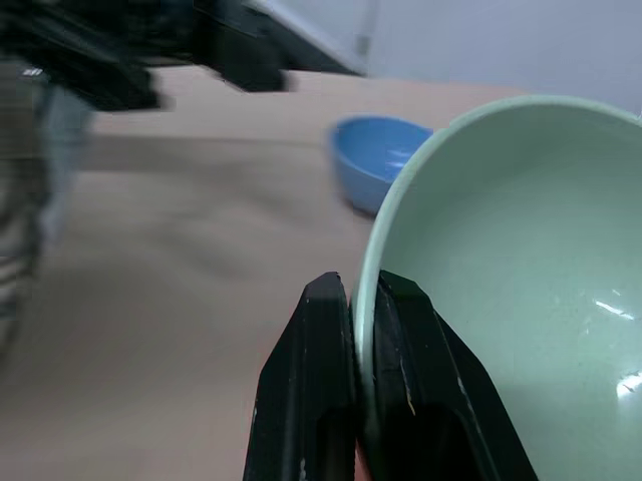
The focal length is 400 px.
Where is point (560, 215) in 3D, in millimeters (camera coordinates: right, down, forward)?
(82, -8, 131)

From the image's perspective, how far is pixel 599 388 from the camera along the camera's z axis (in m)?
0.125

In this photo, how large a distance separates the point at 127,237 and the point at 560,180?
26.4cm

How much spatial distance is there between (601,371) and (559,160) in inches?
2.75

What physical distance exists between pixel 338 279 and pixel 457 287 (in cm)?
5.4

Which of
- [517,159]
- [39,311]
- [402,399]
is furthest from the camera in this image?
[39,311]

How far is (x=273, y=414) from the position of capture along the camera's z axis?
59mm

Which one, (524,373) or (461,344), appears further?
(524,373)

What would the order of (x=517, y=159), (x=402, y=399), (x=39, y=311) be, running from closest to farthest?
(x=402, y=399) < (x=517, y=159) < (x=39, y=311)

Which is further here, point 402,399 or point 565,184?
point 565,184

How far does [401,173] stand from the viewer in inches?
3.25

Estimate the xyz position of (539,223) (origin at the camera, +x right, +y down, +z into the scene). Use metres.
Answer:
(0.074, -0.005, 0.130)

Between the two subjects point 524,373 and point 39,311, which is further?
point 39,311

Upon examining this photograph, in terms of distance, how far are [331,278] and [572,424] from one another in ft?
0.319

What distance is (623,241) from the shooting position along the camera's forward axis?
13.2 cm

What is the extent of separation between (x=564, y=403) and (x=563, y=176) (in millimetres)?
71

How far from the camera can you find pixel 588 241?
134 mm

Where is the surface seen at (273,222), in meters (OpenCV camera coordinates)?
(-0.033, -0.013, 0.316)

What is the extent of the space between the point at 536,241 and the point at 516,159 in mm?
34

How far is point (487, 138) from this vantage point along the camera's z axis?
0.098m

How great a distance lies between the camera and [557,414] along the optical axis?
12.0 cm

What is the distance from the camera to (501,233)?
0.411ft

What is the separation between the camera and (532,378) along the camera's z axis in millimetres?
124
